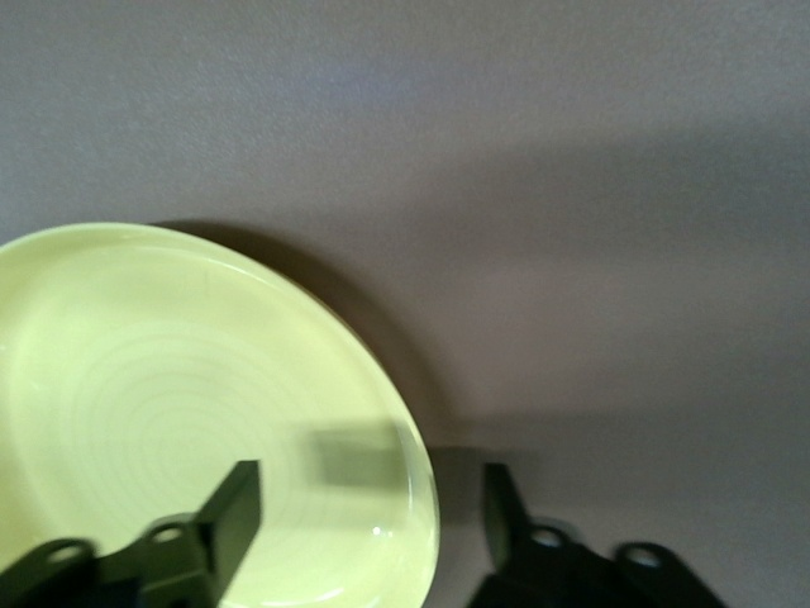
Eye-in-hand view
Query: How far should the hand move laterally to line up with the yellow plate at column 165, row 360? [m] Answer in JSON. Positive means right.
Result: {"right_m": -0.071}
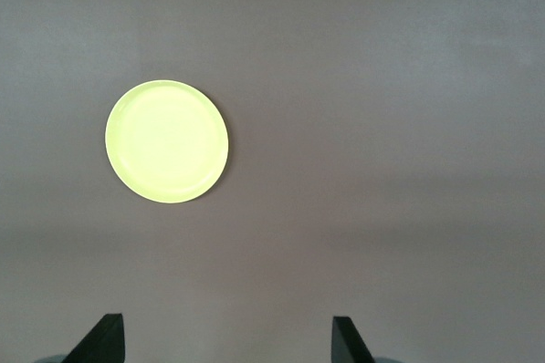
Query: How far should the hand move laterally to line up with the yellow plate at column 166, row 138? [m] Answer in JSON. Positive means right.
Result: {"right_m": -0.122}
